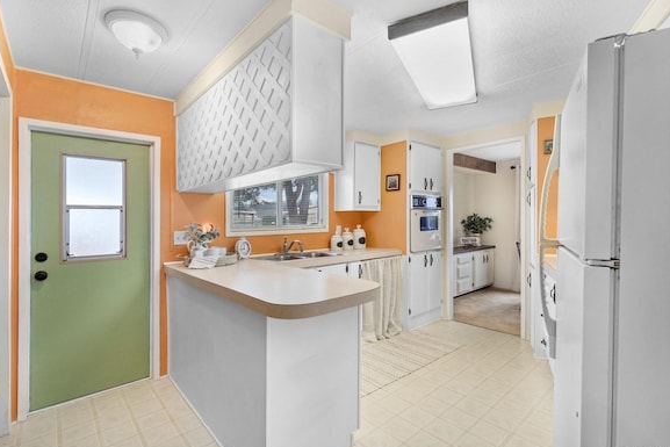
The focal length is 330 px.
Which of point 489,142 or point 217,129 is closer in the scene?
point 217,129

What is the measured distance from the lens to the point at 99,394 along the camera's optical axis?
2.44m

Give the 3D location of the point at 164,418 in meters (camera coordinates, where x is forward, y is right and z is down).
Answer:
(2.14, -1.14, 1.30)

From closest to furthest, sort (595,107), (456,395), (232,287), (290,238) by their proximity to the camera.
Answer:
(595,107), (232,287), (456,395), (290,238)

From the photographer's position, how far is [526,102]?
9.96ft

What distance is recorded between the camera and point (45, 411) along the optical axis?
221cm

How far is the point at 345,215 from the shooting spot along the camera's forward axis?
4281mm

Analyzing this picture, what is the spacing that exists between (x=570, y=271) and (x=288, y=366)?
1192 mm

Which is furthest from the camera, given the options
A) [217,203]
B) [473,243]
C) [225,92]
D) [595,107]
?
[473,243]

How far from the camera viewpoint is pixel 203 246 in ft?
8.69

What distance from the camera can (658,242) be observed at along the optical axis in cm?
71

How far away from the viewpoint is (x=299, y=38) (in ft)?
4.92

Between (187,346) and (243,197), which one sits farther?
(243,197)

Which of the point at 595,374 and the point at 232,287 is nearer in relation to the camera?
the point at 595,374

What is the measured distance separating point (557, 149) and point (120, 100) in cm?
288

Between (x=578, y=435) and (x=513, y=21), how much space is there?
1914 mm

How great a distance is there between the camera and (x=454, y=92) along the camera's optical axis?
102 inches

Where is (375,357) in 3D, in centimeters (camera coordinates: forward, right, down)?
(311, 38, 128)

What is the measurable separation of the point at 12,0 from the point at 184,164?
129cm

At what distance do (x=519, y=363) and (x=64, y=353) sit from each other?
3.69m

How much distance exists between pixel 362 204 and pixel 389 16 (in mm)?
2454

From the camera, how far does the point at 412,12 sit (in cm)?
169

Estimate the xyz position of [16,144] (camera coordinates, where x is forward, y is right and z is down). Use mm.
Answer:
(2119, -2102, -520)
